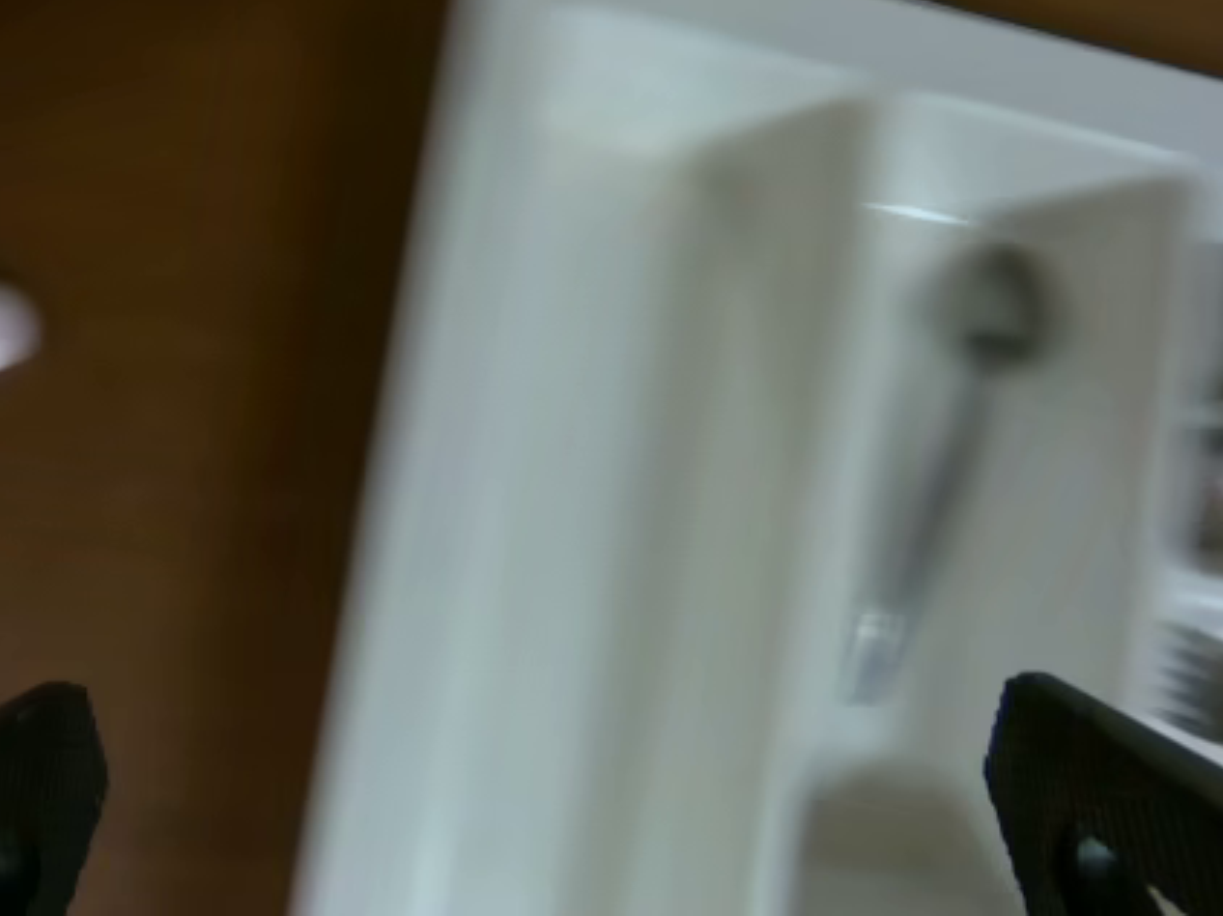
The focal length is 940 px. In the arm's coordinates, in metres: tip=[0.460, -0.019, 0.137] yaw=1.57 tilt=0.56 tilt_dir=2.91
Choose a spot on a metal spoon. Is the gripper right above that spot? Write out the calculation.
Metal spoon: at (992, 297)
Spot straight below the gripper: (468, 580)
Offset right in the image ~ 0.141 m
Offset up in the image ~ 0.075 m
Image right, in the arm's axes = (cos(yaw), sin(yaw)) = (cos(1.57), sin(1.57)) = (0.001, 1.000)
Image up, in the arm's axes = (-sin(yaw), cos(yaw)) = (-1.000, 0.001)
Move = offset right * image right + offset up * image up = 0.141 * (0.001, 1.000) + 0.075 * (-1.000, 0.001) = (-0.075, 0.141) m
Target = tip + move = (0.460, -0.019) + (-0.075, 0.141) = (0.385, 0.122) m
Length of the move = sqrt((-0.075)**2 + 0.141**2) = 0.160 m
Lined up (within 0.02 m)? 0.160 >= 0.02, so no
